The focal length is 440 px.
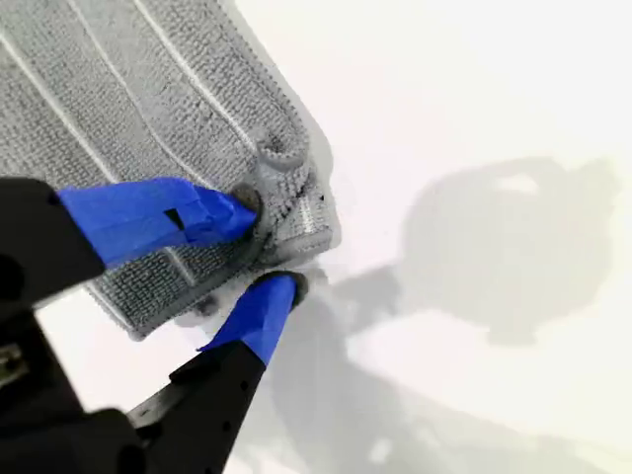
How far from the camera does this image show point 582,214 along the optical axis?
0.136 metres

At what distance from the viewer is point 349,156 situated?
14.9 cm

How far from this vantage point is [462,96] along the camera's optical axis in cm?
13.4

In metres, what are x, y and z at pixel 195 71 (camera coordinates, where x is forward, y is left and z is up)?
(0.147, 0.041, 0.054)

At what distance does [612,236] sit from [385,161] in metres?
0.072

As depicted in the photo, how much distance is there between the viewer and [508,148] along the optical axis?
0.135 metres

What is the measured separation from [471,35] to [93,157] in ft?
0.427

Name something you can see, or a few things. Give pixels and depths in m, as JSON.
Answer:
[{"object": "towel", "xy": [119, 110], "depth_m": 0.157}]

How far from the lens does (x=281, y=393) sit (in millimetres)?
181

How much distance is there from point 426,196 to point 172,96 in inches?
3.59

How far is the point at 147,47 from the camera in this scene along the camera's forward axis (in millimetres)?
150

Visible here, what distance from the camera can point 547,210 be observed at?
138mm

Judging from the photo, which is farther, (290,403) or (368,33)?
(290,403)

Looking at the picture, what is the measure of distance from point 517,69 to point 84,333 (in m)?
0.191

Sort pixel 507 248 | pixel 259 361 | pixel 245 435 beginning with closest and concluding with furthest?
pixel 259 361 < pixel 507 248 < pixel 245 435

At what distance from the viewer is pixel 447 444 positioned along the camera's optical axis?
171mm

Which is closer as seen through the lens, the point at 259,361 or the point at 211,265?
the point at 259,361

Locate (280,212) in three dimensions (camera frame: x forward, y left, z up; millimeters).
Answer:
(148, 13, 8)
